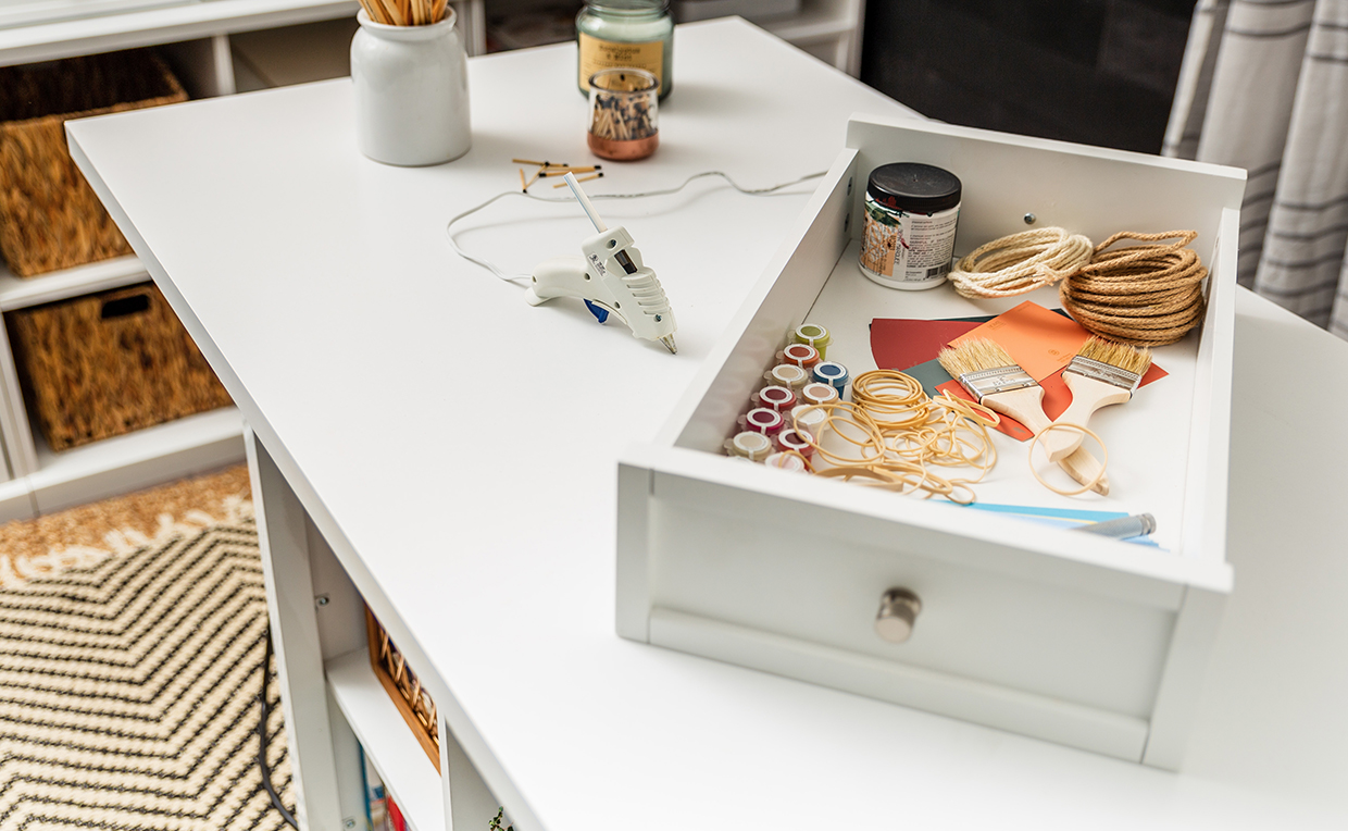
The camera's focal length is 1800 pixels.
(1) Give me the direct distance from the coil of twine located at (1139,289) to the paintbrush located at (1012,397).
Solution: About 0.16 m.
(2) How far does the white ceramic jar located at (410,91) sit from the white hot glue gun located at (607,280)?
Solution: About 0.34 m.
(3) What's the camera depth reading for the paintbrush located at (1012,397)?
Solution: About 1.32 m.
(4) So how far away from us is the white hot glue gun in this picture?
Solution: About 1.42 m.
(5) From this vantage point, how far off is the coil of twine located at (1139,289)?
Solution: About 1.39 m.
